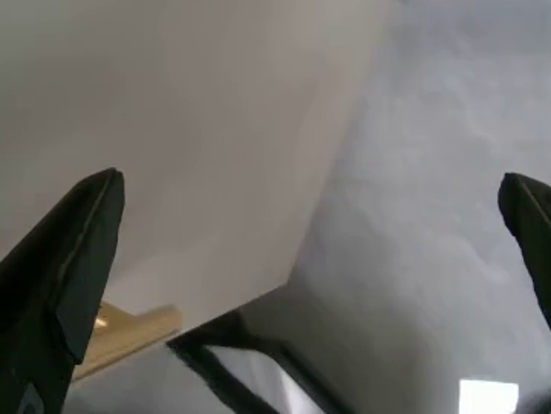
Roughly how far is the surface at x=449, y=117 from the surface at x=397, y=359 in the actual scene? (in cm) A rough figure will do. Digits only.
37

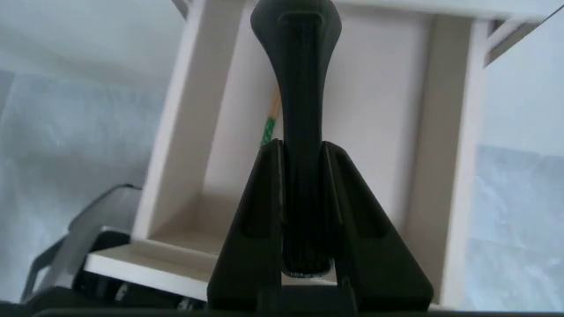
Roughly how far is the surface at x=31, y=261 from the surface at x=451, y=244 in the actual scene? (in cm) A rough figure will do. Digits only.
118

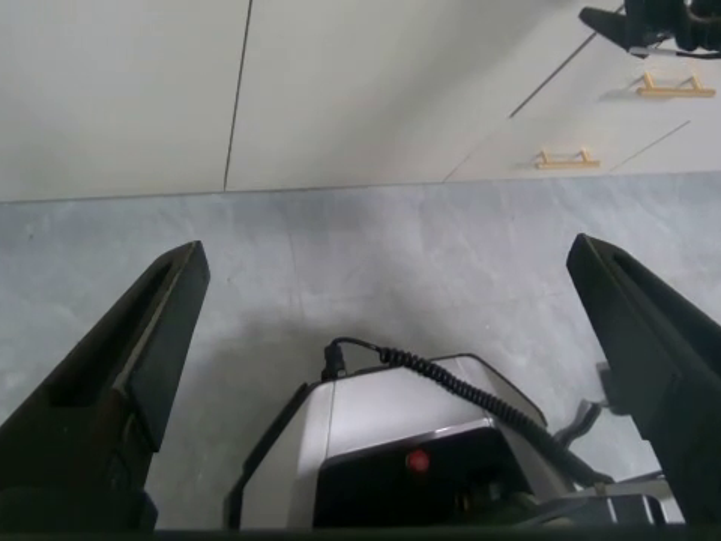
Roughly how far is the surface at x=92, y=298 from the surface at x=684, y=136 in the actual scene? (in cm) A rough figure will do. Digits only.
111

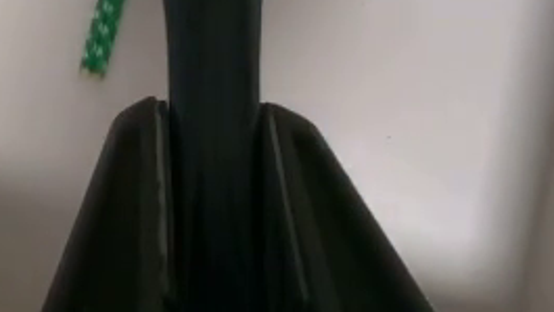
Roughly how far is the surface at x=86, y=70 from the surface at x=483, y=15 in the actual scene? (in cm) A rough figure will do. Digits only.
21

